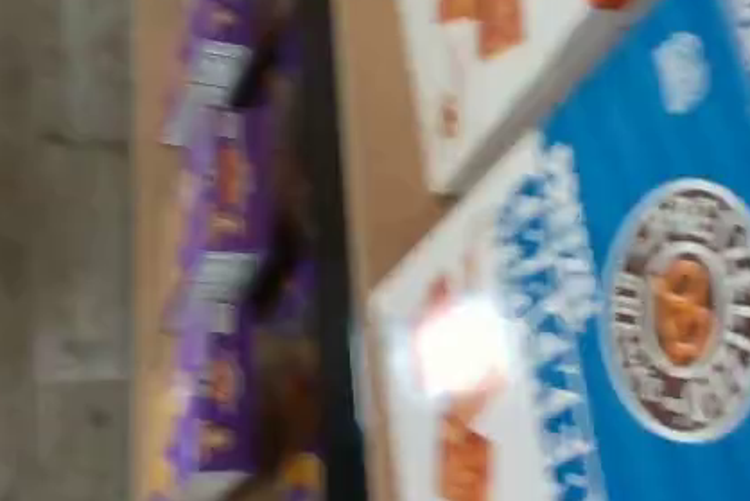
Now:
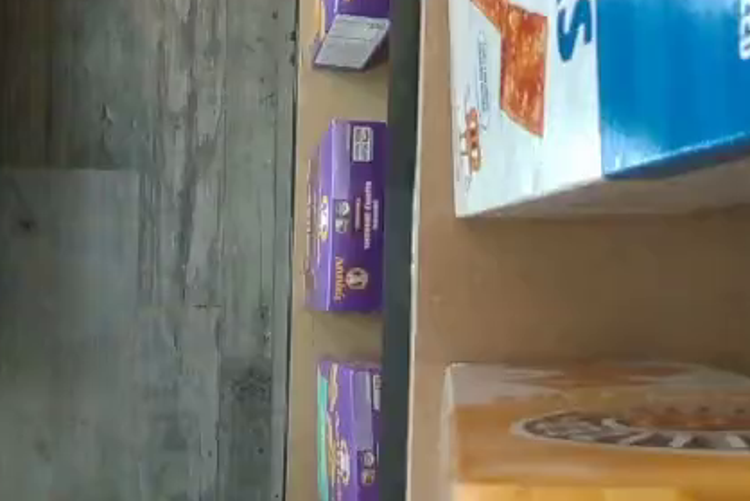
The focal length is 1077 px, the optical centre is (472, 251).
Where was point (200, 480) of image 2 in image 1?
out of view
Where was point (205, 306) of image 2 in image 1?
out of view
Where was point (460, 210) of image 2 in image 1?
out of view
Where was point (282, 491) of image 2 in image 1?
out of view
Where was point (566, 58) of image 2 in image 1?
out of view
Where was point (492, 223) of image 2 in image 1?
out of view
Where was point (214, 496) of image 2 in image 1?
out of view
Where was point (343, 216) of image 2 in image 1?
out of view
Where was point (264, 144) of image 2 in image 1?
out of view
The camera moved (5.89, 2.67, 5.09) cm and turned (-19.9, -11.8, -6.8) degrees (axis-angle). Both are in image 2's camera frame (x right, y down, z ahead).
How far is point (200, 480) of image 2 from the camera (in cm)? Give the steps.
In image 1: out of view, so can't triangulate
Depth ≈ 101.6 cm
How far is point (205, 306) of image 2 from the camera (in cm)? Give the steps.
In image 1: out of view, so can't triangulate
Depth ≈ 102.2 cm
